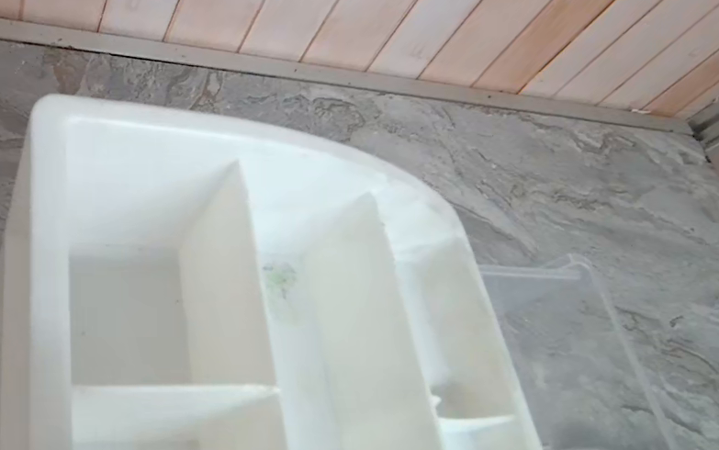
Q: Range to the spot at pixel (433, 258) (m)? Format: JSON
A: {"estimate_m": 0.253}
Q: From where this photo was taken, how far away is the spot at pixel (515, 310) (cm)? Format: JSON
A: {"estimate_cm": 59.3}
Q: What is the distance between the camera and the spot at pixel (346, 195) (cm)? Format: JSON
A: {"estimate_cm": 20.9}
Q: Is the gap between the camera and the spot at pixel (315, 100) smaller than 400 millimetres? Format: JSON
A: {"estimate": false}
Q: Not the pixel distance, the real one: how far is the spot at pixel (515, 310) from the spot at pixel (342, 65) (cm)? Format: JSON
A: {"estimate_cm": 26.4}
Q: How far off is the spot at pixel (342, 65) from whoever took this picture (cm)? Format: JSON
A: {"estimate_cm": 65.4}
